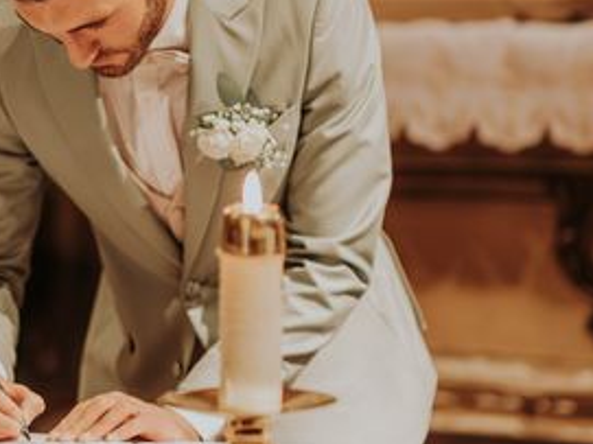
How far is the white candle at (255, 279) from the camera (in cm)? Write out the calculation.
Opposite edges: (251, 171), (249, 418)
Physical span ≈ 24.1 cm
Span in pixels = √((251 − 249)² + (418 − 171)²) = 247 px
Focal length ≈ 2390 px
Depth = focal length × physical span / span in pixels = 2390 × 24.1 / 247 = 233.2 cm
